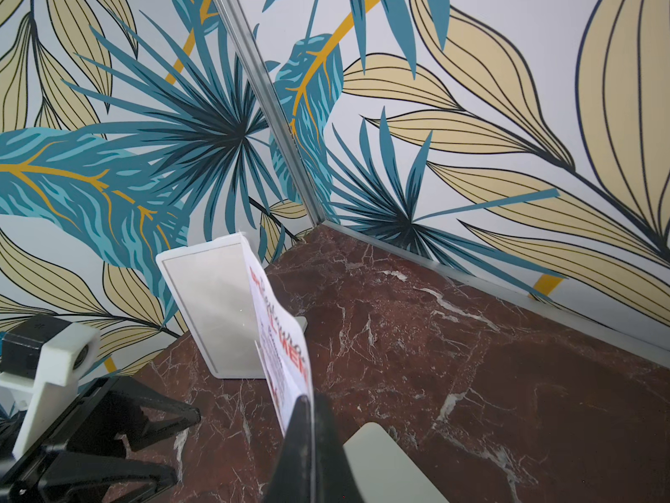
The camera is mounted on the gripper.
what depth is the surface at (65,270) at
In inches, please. 19.1
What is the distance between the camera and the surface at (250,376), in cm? 44.6
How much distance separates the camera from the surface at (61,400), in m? 0.205
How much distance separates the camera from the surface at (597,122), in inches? 10.6
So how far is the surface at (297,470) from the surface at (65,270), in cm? 65.1
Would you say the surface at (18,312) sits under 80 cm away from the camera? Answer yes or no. yes
